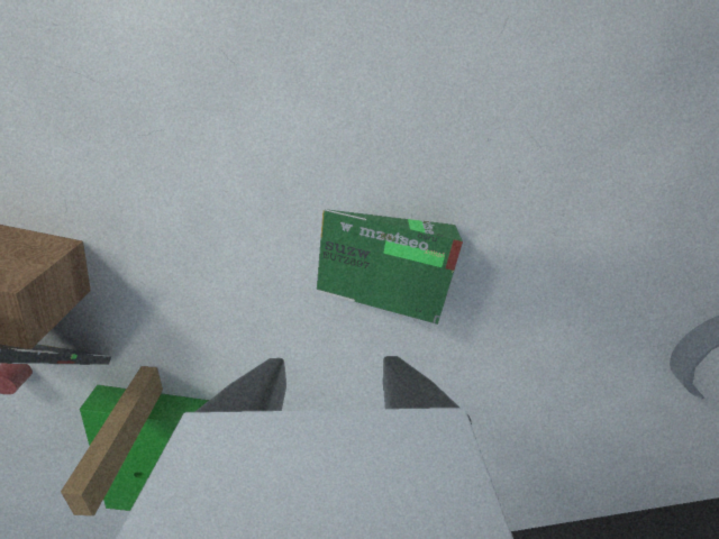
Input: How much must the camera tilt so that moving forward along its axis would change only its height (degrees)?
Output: 32°.
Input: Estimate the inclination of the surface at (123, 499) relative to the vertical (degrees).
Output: 90°.
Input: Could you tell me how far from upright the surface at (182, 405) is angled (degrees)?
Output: 0°.
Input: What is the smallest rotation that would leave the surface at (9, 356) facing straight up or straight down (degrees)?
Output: 89°.
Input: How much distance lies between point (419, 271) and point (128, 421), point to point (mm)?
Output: 259 mm.
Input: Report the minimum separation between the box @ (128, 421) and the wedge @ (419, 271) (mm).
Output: 171 mm.
